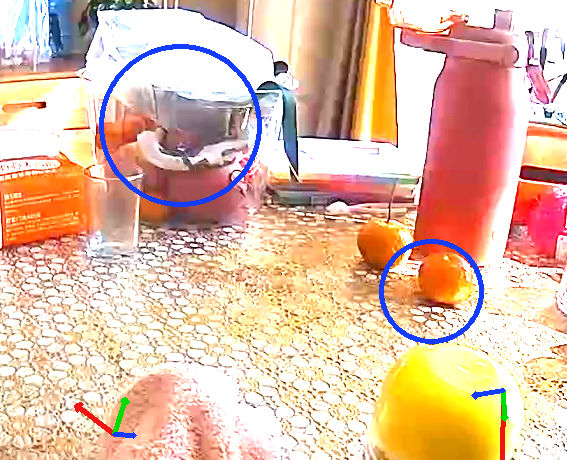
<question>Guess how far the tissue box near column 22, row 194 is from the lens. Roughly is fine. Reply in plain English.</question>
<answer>That's 22 in.</answer>
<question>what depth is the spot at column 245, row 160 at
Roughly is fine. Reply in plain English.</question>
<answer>The camera is 27 in from the spot at column 245, row 160.</answer>
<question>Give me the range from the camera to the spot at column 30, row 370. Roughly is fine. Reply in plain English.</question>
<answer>The depth is 16 in.</answer>
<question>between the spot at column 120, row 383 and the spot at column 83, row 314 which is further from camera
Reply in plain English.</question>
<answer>It's the spot at column 83, row 314.</answer>
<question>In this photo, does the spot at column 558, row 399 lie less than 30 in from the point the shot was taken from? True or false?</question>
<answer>True.</answer>
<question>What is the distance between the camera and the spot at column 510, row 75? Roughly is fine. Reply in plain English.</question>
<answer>Roughly 24 in.</answer>
